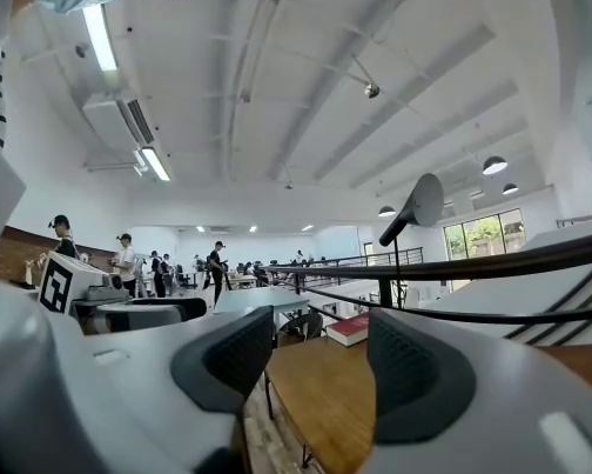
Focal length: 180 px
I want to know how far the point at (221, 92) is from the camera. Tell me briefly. 2.26 m.
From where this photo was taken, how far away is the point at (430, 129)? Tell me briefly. Depth: 3.19 m.
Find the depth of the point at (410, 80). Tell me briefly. Maybe 2.03 m.
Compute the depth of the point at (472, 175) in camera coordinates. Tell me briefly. That's 4.13 m.
